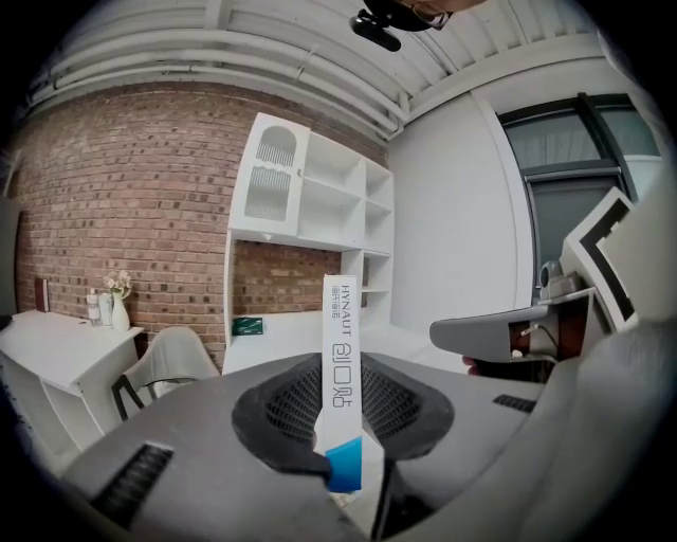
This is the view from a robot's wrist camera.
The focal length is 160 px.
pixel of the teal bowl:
No teal bowl in view.
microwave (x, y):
Not visible.
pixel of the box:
column 341, row 350
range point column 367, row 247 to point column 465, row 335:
37.0 inches.
